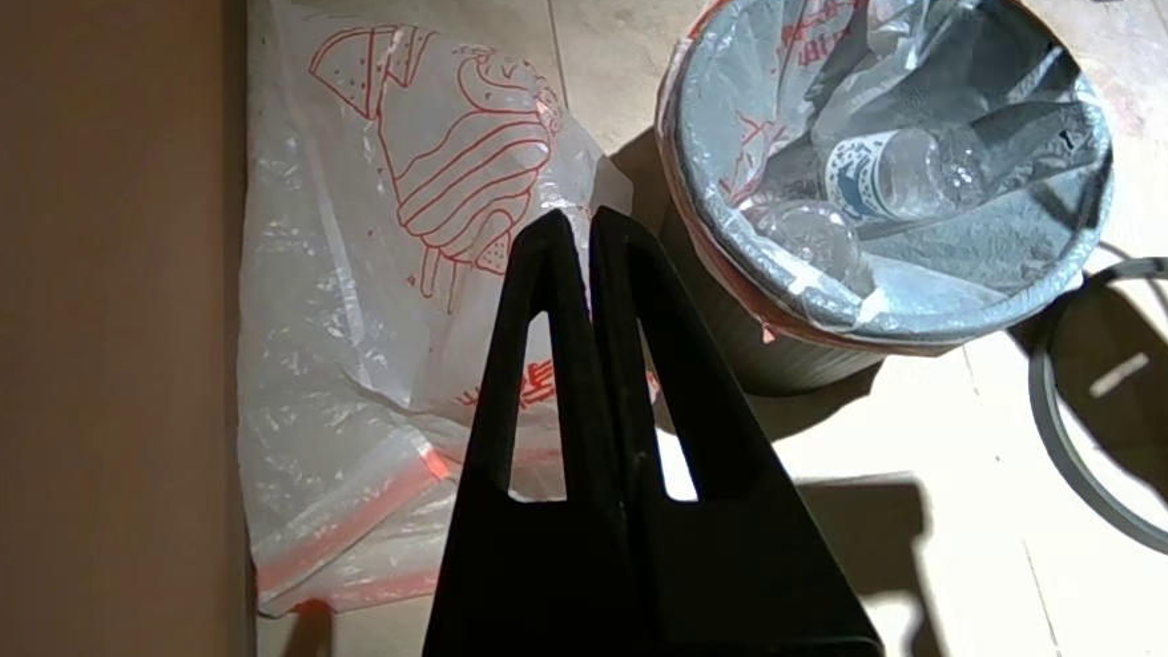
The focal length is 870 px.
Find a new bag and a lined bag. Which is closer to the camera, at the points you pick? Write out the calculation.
New bag: at (399, 229), depth ≈ 64.6 cm
Lined bag: at (738, 81), depth ≈ 53.0 cm
Comparison: 53.0 < 64.6
Answer: lined bag
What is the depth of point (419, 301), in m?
0.63
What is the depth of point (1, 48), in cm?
32.5
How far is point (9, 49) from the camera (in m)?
0.33
